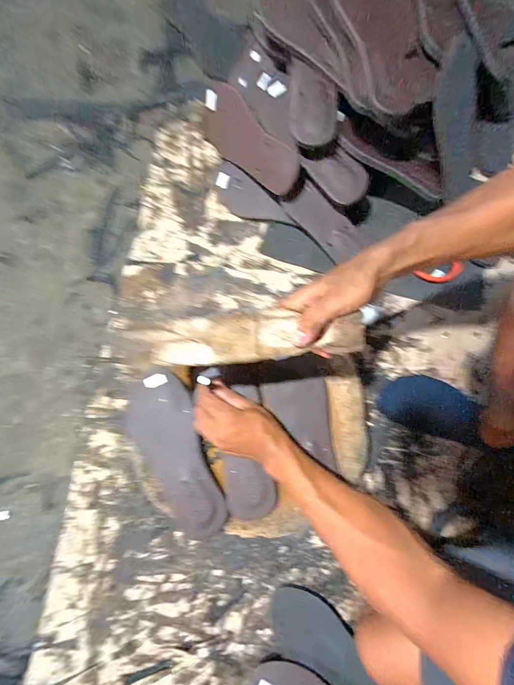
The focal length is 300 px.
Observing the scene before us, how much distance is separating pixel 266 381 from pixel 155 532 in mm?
320

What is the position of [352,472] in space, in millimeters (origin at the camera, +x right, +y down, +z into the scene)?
(147, 199, 427)

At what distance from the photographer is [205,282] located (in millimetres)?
584

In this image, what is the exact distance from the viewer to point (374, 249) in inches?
12.97

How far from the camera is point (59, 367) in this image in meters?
0.594

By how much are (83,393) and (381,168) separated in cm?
65.2

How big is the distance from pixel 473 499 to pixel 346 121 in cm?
65.5

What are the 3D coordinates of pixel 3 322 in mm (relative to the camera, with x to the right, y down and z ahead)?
(-466, -29, 624)

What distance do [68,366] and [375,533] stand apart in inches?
22.70

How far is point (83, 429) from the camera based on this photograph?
54.9 cm

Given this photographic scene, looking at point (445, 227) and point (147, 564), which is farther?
point (147, 564)

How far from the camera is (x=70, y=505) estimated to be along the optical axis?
0.520m

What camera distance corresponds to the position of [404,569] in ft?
0.820

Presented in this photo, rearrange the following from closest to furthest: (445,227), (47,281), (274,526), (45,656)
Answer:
(445,227)
(274,526)
(45,656)
(47,281)

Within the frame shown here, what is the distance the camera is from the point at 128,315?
1.913 feet

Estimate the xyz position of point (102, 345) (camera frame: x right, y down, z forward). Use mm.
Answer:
(-272, 12, 578)

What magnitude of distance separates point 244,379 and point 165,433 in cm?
13.8

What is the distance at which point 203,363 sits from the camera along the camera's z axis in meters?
0.350

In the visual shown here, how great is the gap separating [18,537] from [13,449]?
0.147 metres

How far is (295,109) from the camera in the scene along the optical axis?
496 millimetres

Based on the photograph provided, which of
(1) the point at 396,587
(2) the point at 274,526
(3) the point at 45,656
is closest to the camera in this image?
(1) the point at 396,587

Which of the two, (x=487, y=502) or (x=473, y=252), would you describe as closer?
(x=473, y=252)

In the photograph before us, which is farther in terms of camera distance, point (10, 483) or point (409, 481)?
point (10, 483)
